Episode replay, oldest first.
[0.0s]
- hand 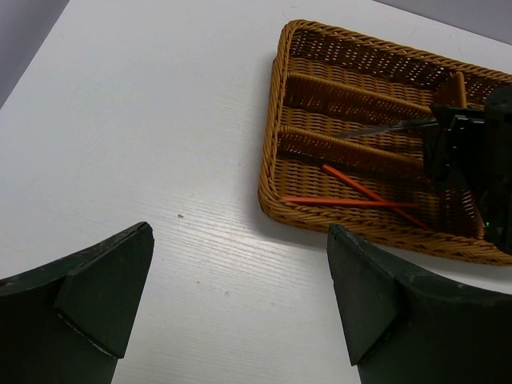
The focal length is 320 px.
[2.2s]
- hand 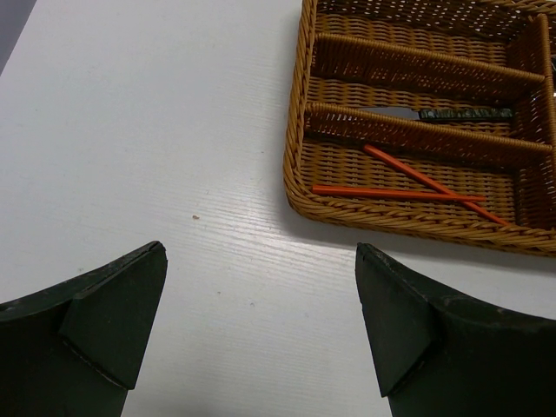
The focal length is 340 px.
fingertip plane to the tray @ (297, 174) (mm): 137
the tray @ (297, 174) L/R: right
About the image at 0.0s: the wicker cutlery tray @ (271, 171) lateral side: right
